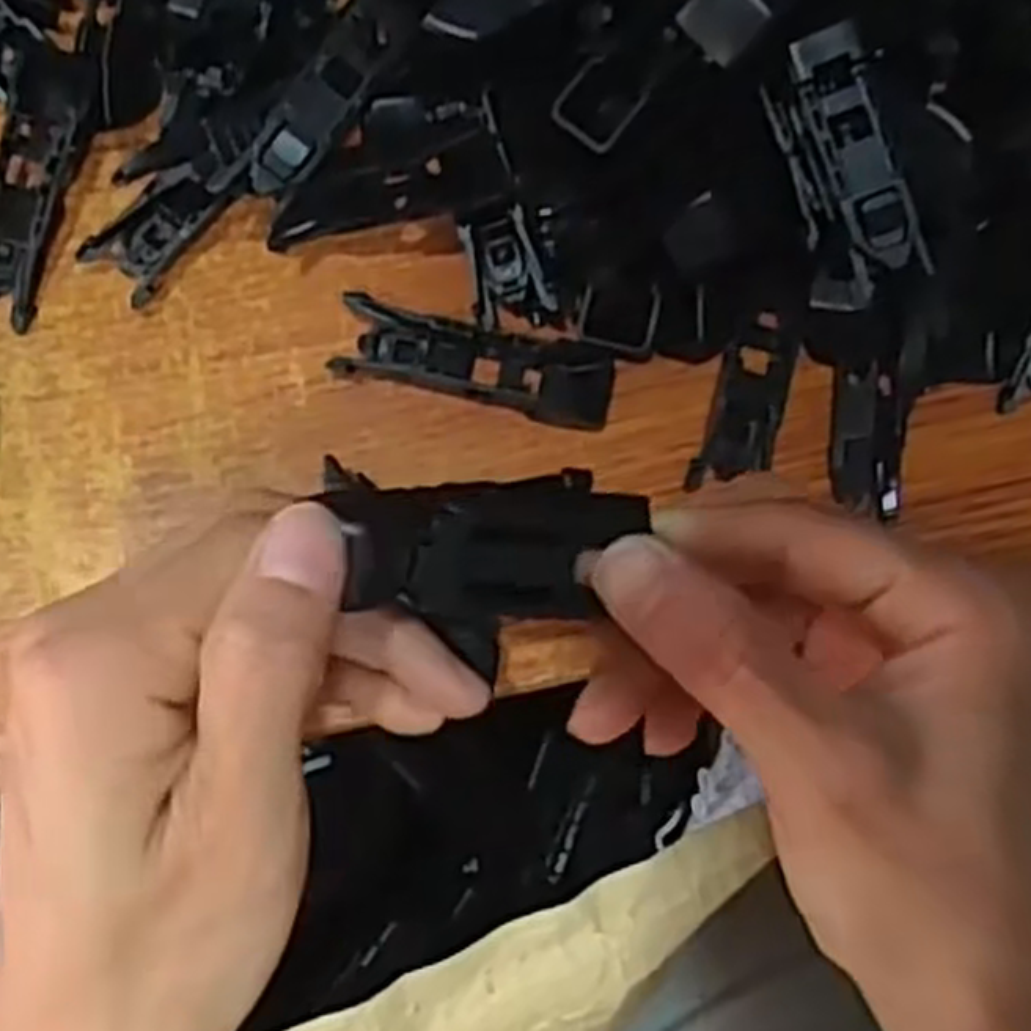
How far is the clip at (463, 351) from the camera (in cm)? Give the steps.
Opposite edges: (329, 360), (606, 423)
Real size ≈ 7.1 cm
Size in the image = sqrt((606 - 329)^2 + (423 - 360)^2) = 284 px
Focal length ≈ 1230 px
Distance = focal length * real size / size in the image = 1230 * 7.1 / 284 = 30.8 cm
